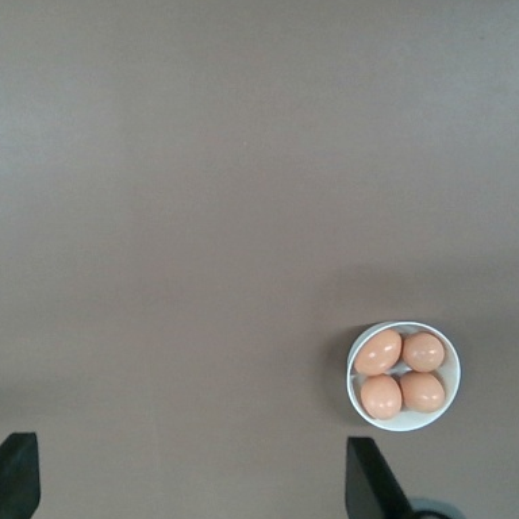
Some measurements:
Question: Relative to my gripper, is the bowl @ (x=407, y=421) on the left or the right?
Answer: My answer: right.

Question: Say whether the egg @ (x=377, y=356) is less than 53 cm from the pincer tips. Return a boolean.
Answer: True

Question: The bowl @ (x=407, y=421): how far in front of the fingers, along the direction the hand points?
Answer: Roughly 36.5 cm.

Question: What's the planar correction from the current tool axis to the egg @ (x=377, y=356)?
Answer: In gripper coordinates, pointing the fingers straight at the egg @ (x=377, y=356) calls for a shift of 16.4 cm to the right and 8.4 cm down.

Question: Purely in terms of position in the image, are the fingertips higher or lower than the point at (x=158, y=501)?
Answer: In the image, the fingertips appear higher than the point at (x=158, y=501).

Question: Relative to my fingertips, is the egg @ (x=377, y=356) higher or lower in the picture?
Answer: In the picture, the egg @ (x=377, y=356) appears higher than the fingertips.

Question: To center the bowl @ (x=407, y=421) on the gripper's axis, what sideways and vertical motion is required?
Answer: You'd move 19.9 cm to the right and 15.5 cm down.

